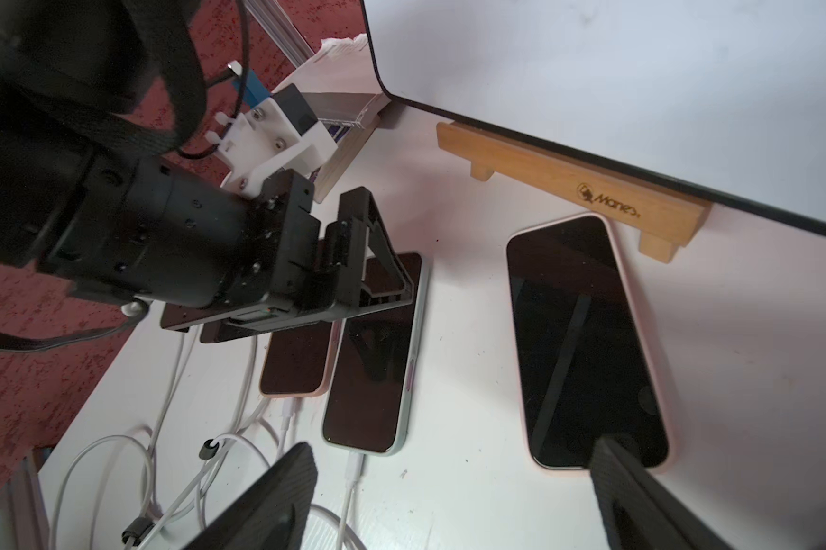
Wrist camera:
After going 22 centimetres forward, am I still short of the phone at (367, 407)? no
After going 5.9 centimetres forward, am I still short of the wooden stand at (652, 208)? yes
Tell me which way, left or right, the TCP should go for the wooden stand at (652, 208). right
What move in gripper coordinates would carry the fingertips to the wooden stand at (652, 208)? 9.9 centimetres right / 4.7 centimetres up / 9.5 centimetres forward
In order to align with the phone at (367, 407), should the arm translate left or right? left
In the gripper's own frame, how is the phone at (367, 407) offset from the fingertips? 6.3 centimetres left / 9.9 centimetres down / 11.2 centimetres forward
